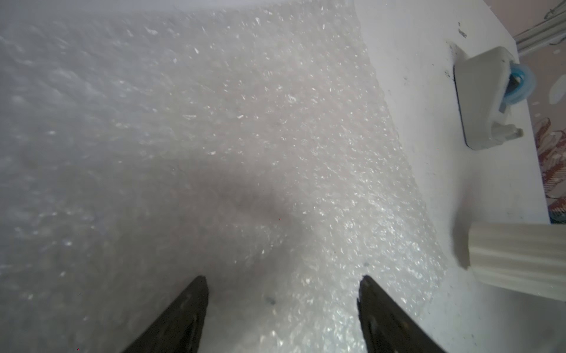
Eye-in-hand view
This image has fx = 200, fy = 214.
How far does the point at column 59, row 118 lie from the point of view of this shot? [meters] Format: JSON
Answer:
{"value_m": 0.081}
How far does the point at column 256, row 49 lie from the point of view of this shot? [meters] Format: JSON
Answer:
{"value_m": 0.130}
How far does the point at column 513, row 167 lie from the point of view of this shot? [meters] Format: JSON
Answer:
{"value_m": 0.355}
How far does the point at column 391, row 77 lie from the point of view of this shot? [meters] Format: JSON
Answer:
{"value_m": 0.202}
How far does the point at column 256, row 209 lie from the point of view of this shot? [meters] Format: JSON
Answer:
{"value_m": 0.115}
